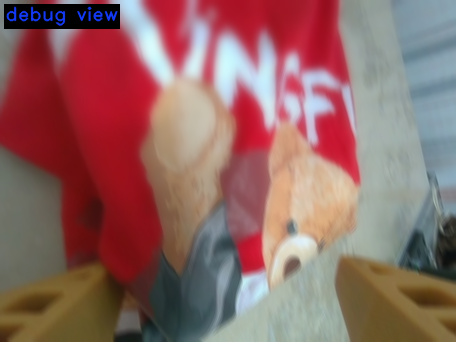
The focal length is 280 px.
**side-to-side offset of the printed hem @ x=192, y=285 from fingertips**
1.4 cm to the left

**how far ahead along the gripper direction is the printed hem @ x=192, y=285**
Approximately 0.8 cm

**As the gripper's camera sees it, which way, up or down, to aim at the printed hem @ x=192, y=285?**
Down

